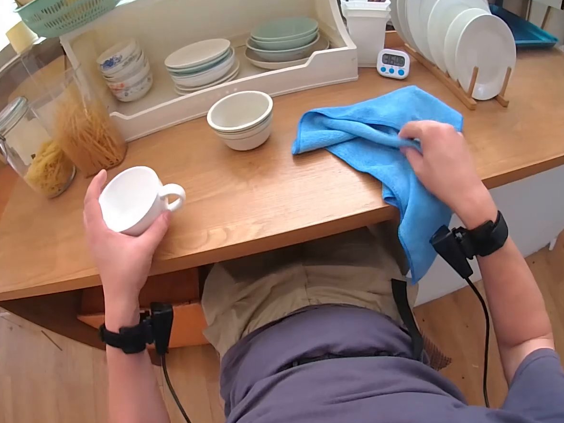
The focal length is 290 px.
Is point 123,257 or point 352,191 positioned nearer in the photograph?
point 123,257

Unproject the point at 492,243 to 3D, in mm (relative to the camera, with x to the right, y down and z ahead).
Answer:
(233, 35, 261)

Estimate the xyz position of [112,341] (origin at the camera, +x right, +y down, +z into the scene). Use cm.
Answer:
(-20.3, 15.9, 28.7)

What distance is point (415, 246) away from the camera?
36.0 centimetres

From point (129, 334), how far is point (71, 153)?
1.224 ft

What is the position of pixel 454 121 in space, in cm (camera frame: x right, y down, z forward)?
(28.0, -14.5, 39.8)

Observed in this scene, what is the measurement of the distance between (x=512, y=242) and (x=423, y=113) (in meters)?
0.244

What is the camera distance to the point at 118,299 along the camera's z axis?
0.948ft

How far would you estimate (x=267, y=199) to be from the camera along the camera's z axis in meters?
0.397

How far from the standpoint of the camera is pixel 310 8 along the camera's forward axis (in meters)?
0.563

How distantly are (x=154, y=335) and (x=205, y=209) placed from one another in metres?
0.190

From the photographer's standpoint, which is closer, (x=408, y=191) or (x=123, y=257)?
(x=123, y=257)

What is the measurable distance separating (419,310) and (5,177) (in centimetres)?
160.7

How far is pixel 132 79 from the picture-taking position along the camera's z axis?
22.40 inches

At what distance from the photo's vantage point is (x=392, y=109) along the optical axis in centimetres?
42.1

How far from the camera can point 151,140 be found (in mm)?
521

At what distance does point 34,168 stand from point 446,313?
1392 mm

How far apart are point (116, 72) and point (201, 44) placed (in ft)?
0.684

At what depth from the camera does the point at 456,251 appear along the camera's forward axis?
310 mm

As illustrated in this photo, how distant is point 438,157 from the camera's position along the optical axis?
29.4 cm
